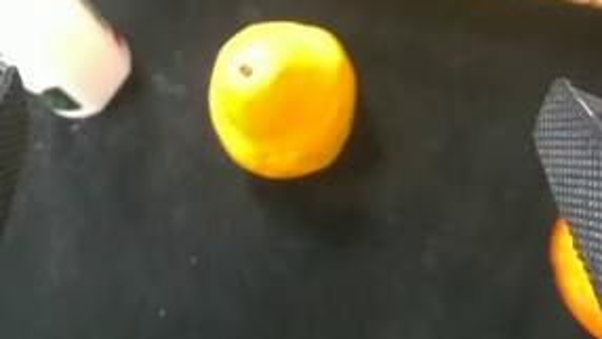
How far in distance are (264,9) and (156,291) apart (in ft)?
0.532

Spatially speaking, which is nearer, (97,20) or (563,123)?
(563,123)

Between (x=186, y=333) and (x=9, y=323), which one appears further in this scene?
(x=9, y=323)

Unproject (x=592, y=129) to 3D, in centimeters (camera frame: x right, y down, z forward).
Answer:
(4.5, -0.6, 11.0)

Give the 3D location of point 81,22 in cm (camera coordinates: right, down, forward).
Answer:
(-11.1, -7.4, 33.2)

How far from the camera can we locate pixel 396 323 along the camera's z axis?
11.91 inches

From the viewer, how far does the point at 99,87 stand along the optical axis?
36.7 centimetres

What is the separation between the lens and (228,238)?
1.097 feet

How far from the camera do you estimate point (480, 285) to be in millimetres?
299

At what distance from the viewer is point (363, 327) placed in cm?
30.5

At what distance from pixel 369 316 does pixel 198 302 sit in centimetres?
8.1

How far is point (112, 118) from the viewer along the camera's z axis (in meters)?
0.374

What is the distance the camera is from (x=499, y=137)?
1.050ft

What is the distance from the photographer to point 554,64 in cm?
32.5

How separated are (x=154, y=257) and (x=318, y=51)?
0.439ft

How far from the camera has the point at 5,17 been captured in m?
0.294

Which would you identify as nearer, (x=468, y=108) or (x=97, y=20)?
(x=468, y=108)

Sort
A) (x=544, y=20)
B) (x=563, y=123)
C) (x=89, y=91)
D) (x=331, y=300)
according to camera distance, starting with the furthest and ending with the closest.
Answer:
(x=89, y=91) → (x=544, y=20) → (x=331, y=300) → (x=563, y=123)

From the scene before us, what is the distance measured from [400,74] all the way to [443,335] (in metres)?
0.125

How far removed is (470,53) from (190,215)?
0.158 metres

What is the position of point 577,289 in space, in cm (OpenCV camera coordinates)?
(10.0, 4.3, 26.2)

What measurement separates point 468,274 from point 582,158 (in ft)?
0.643

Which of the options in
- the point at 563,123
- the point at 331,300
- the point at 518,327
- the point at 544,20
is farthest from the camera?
the point at 544,20
